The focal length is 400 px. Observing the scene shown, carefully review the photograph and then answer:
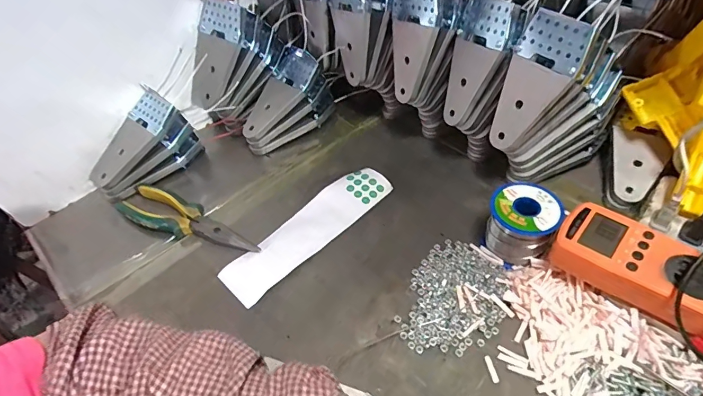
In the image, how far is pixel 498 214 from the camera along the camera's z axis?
38.9 centimetres

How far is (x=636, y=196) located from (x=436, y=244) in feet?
0.731

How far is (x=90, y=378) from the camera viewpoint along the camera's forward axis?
22.7cm

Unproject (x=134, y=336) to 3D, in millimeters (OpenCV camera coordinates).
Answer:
(-135, 86, 248)

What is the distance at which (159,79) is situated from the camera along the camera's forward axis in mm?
534

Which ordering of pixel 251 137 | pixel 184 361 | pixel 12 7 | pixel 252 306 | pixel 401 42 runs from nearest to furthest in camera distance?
pixel 184 361
pixel 12 7
pixel 252 306
pixel 401 42
pixel 251 137

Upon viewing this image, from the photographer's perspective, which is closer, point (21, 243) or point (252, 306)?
point (252, 306)

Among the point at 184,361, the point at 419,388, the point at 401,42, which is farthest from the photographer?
the point at 401,42

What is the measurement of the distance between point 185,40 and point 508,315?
515 mm

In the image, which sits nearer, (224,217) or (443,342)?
(443,342)

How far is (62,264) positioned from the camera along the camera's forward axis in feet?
1.571

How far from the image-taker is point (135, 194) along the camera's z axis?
529mm

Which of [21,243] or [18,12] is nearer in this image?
[18,12]

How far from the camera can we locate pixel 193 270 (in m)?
0.439

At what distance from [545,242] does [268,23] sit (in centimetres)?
44.0

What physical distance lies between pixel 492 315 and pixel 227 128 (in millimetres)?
438

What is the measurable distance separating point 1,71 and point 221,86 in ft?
0.755

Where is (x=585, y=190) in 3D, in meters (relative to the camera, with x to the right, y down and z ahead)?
(0.277, -0.008, 0.479)

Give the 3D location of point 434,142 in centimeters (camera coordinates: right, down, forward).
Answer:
(11.4, -7.6, 55.9)

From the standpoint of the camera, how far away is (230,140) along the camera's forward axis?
59.0cm

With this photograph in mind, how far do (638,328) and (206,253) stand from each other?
42.5 centimetres

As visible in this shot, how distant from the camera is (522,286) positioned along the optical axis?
38.2 cm

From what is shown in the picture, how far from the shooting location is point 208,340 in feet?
0.838
